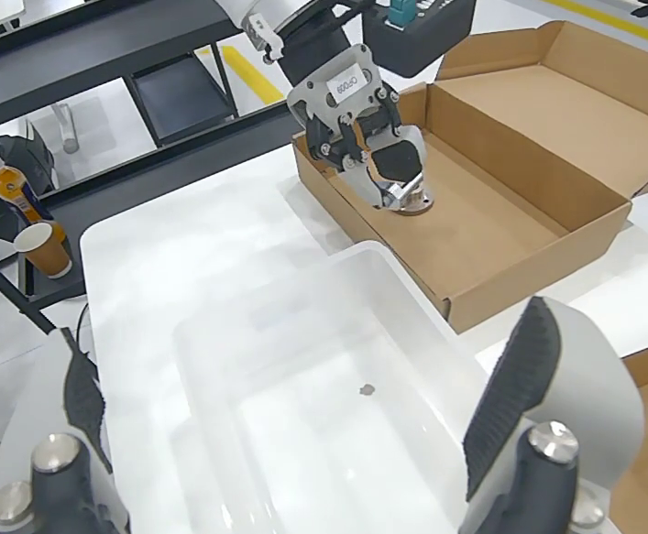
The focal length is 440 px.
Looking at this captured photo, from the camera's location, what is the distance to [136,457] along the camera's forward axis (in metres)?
0.374

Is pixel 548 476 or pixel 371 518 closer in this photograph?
pixel 548 476

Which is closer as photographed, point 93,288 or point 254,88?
point 93,288

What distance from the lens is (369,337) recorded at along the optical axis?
0.422 m

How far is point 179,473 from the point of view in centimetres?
36.2

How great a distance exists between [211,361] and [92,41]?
0.705m

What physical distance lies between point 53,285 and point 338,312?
979mm

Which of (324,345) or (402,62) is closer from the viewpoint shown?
(402,62)

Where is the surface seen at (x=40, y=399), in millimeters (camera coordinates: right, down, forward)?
(-57, 27, 86)

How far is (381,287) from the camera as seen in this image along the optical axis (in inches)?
16.41

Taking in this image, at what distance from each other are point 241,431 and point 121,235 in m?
0.324

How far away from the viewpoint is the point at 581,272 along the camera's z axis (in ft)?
1.431

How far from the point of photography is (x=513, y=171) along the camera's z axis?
51.7cm

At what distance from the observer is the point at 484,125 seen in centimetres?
53.5

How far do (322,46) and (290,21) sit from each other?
3.0 centimetres

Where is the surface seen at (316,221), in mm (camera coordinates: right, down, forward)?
(-11, -49, 531)

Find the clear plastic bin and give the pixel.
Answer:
[291,312]

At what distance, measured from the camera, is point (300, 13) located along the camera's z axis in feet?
1.043
